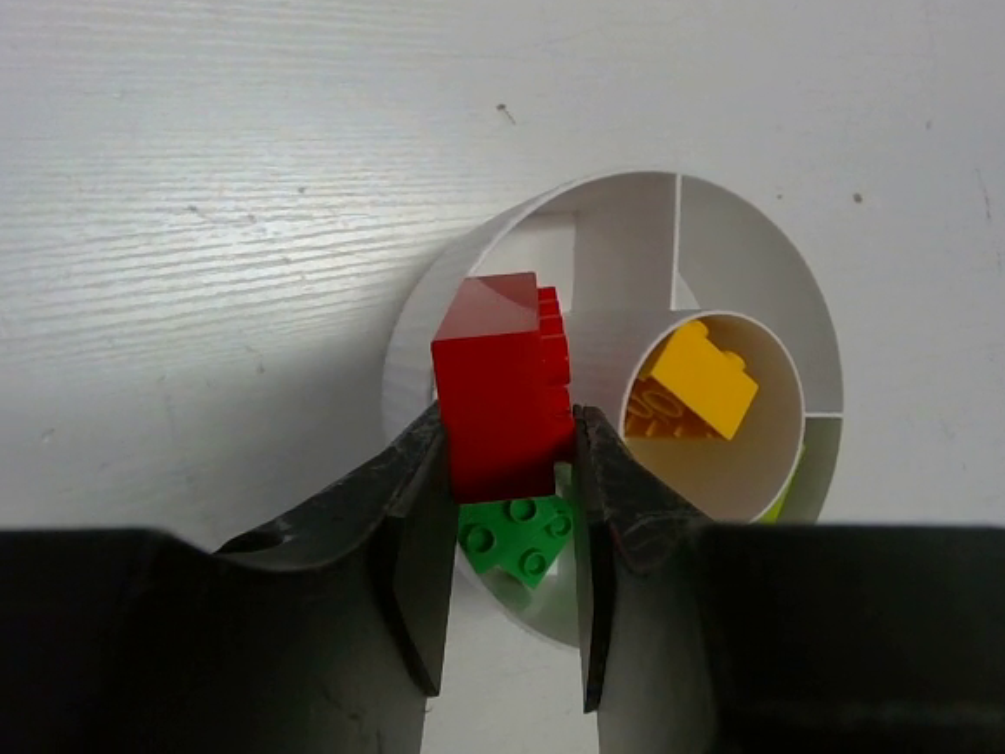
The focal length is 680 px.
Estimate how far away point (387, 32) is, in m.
0.263
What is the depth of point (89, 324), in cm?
22.5
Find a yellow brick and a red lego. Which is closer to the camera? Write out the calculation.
Yellow brick: at (703, 376), depth ≈ 18.8 cm
Red lego: at (499, 346), depth ≈ 13.0 cm
Depths: 13.0 < 18.8
Closer: red lego
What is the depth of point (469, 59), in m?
0.277
